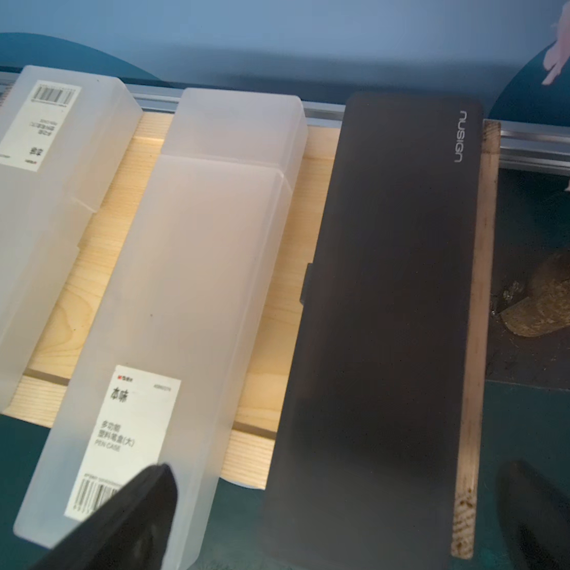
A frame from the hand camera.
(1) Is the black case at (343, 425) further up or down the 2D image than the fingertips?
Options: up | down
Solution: up
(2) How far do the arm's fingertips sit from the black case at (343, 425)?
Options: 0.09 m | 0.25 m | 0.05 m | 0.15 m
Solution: 0.05 m
